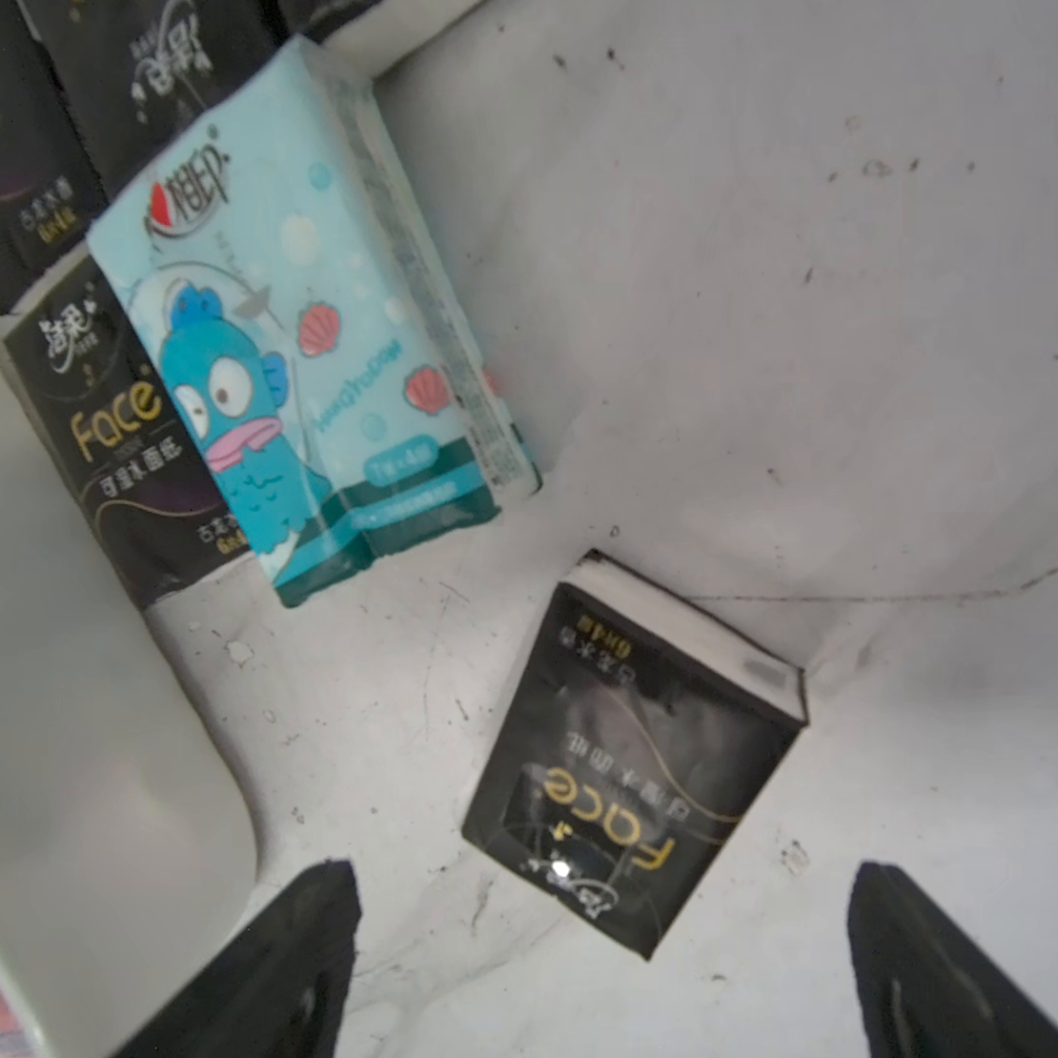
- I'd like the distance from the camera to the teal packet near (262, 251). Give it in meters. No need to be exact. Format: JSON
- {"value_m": 0.10}
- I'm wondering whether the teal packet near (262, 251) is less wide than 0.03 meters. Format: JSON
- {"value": false}
